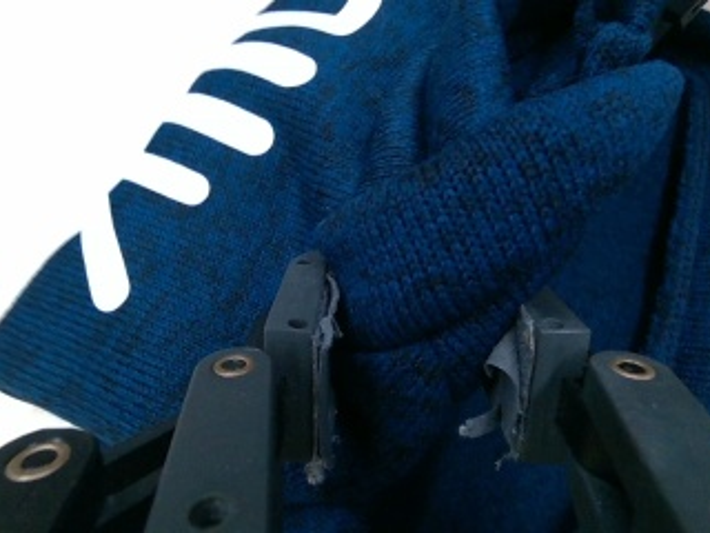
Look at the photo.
How far would I have to move to get from the spot at (524,447) to the cloth at (469,245) in a straight line, in centimeters? Answer in JSON.
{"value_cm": 3.5}

How far would I have to move to get from the spot at (1,345) to the spot at (387,78) in a straight line, in centimeters? Answer in JSON.
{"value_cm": 13.3}

How far would I have to move to get from the spot at (609,180) to the spot at (533,387) in a straight line, in centimeters? Answer in JSON.
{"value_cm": 3.6}

How far would I have to move to get from the spot at (655,396) to the spot at (491,156) in a straight line, in centimeters? Answer in JSON.
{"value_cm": 4.3}

From the camera, how far is the cloth at (469,245), in centimeters? Answer in JSON.
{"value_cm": 8.0}

What distance is the spot at (533,387) from the camera at, in centimeters? Answer in JSON.
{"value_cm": 7.7}

What is the distance between the camera and the spot at (655,396), in centimeters? Answer in JSON.
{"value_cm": 6.2}

Less than 3.5 cm from the camera: is that where the spot at (609,180) is? Answer in JSON.
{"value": false}

